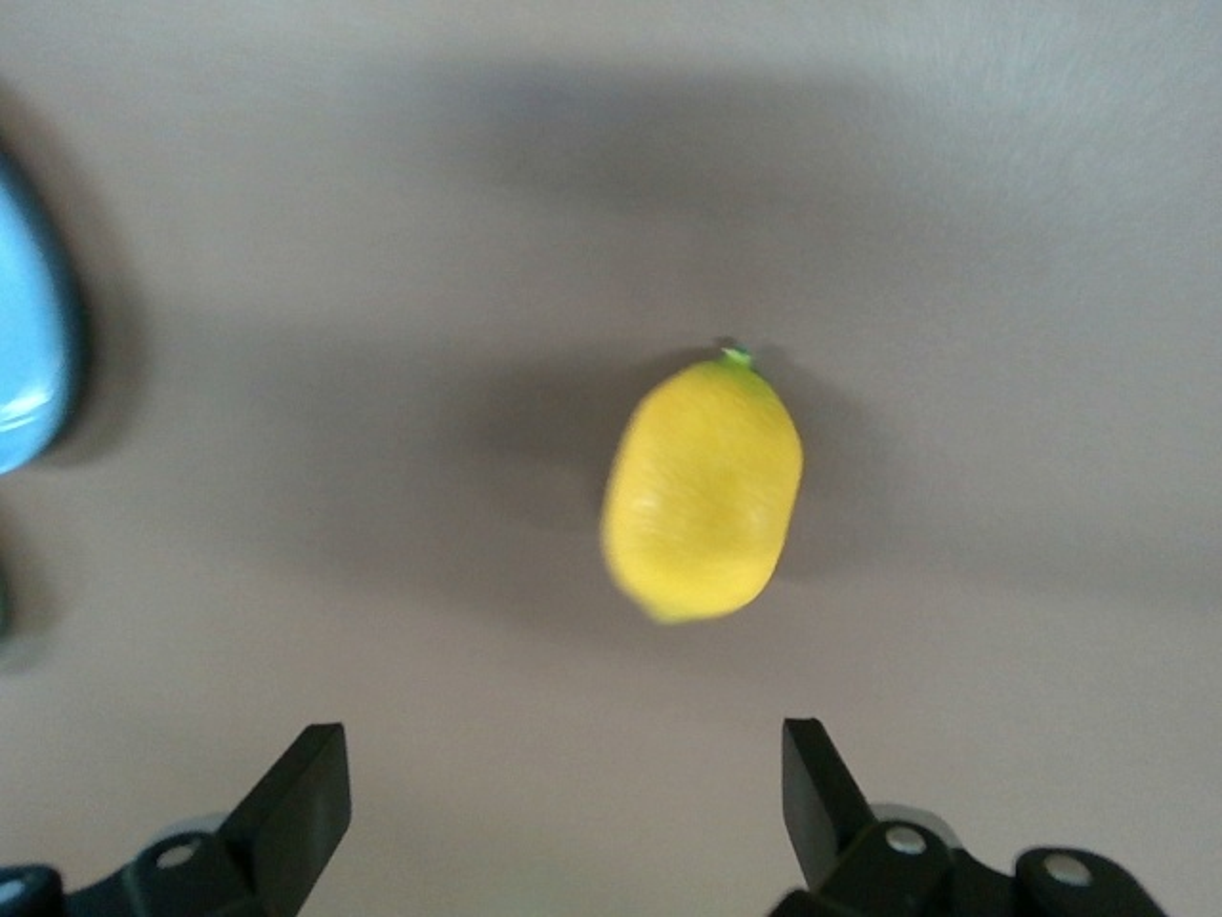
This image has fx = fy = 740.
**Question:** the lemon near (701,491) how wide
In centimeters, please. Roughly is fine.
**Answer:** The lemon near (701,491): about 6 centimeters.

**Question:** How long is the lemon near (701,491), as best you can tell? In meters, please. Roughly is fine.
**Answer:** Maybe 0.10 meters.

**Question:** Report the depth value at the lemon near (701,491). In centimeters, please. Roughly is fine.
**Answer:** It's 24 centimeters away.

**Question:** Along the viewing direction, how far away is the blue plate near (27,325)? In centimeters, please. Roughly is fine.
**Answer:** It's 34 centimeters away.

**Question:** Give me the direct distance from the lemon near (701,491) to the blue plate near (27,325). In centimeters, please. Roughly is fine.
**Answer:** I get 32 centimeters.

